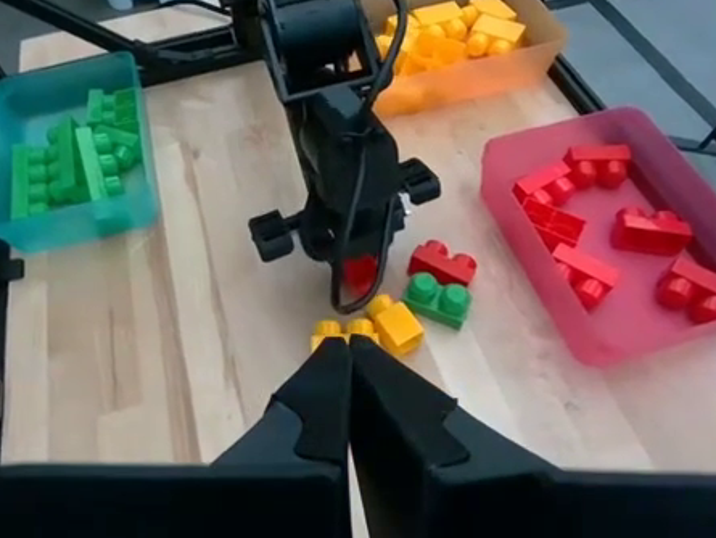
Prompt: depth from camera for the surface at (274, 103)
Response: Its depth is about 69.8 cm.

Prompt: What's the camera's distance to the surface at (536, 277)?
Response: About 53.9 cm.

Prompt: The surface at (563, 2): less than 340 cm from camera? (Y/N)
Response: Y.

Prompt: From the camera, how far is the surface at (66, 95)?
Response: That's 66.1 cm.

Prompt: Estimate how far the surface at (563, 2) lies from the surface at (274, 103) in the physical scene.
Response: I get 196.3 cm.

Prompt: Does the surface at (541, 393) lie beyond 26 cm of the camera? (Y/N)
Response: Y.

